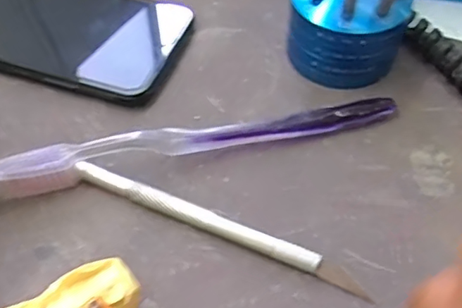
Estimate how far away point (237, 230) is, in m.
0.225
